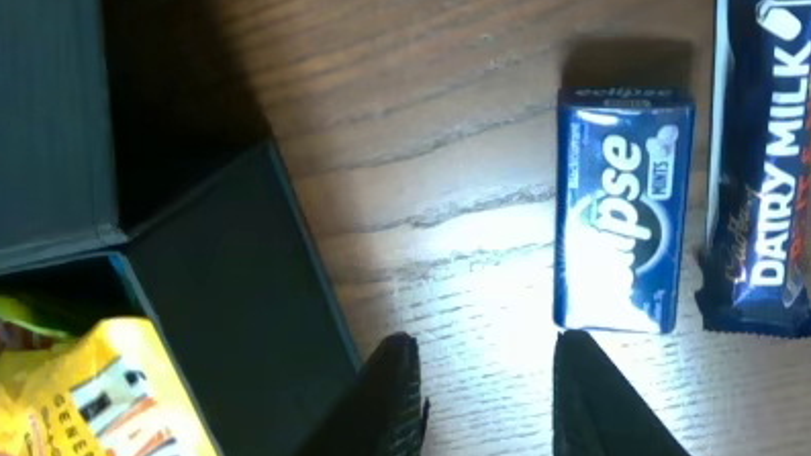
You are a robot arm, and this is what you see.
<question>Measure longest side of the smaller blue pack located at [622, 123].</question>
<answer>7.7 centimetres</answer>
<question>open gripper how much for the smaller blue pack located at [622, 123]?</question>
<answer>3.7 centimetres</answer>
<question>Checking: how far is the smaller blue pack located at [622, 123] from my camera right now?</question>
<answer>18.8 centimetres</answer>
